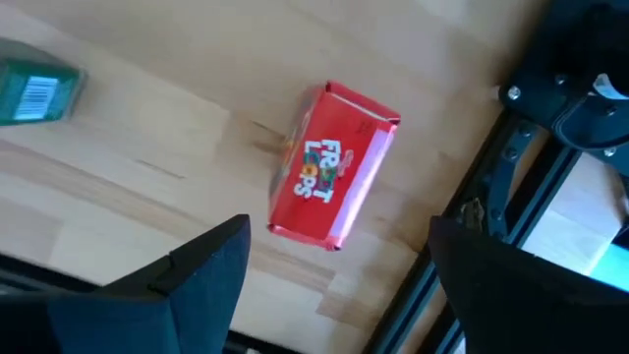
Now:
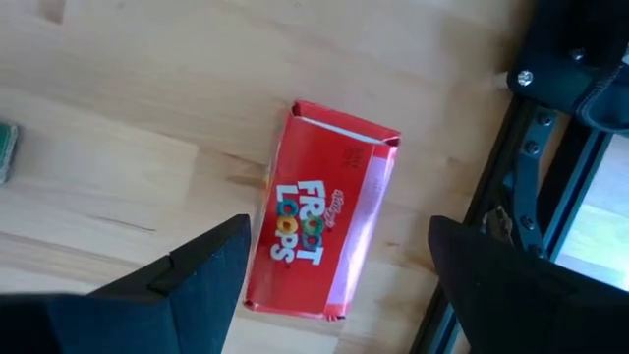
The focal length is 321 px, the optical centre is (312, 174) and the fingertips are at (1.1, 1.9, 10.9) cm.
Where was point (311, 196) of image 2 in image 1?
[330, 152]
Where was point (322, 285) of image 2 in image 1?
[328, 219]
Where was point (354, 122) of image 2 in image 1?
[368, 102]
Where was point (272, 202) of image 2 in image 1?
[300, 153]
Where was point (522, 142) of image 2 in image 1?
[504, 147]
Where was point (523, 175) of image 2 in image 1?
[500, 175]
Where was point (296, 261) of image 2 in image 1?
[312, 197]
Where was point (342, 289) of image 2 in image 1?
[341, 226]
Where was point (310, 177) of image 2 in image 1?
[331, 137]
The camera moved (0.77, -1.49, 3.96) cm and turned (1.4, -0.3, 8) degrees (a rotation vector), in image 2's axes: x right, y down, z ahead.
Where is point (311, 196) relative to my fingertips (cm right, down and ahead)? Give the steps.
Match in image 1: (330, 152)
Lens distortion: small
Without the rotation = (330, 152) rotated by (-1.4, 0.3, -8) degrees = (329, 157)
Disparity in y = 157 - 196 = -39 px
Pixels from centre = 157 - 174 = -17 px
Depth = (focal length × move down - pixels from centre × move ahead) / disparity = (321 × (-1.49) - (-17) × 3.96) / (-39) = (-478.29 - (-67.32)) / (-39) = -410.97 / (-39) = 10.5 cm
Right of the camera = (x - centre x) × depth / focal length = (311 - 312) × 10.5 / 321 = 0.0 cm
Down from the camera = (y - centre y) × depth / focal length = (196 - 174) × 10.5 / 321 = 0.7 cm
From the fingertips = (right, down, depth) - fingertips = (0.0, 0.7, 10.5) - (1.1, 1.9, 10.9) = (-1.1, -1.2, -0.4) cm
Is that point where the fingertips would close? maybe
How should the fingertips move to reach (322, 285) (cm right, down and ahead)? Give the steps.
Match in image 1: (328, 219)
Lens distortion: small
Without the rotation = (328, 219) rotated by (-1.4, 0.3, -8) degrees = (336, 224)
Disparity in y = 224 - 285 = -61 px
Pixels from centre = 224 - 174 = 50 px
Depth = (focal length × move down - pixels from centre × move ahead) / disparity = (321 × (-1.49) - 50 × 3.96) / (-61) = (-478.29 - 198) / (-61) = -676.29 / (-61) = 11.1 cm
Right of the camera = (x - centre x) × depth / focal length = (322 - 312) × 11.1 / 321 = 0.3 cm
Down from the camera = (y - centre y) × depth / focal length = (285 - 174) × 11.1 / 321 = 3.8 cm
From the fingertips = (right, down, depth) - fingertips = (0.3, 3.8, 11.1) - (1.1, 1.9, 10.9) = (-0.8, 1.9, 0.2) cm
Is that point where the fingertips would close? no
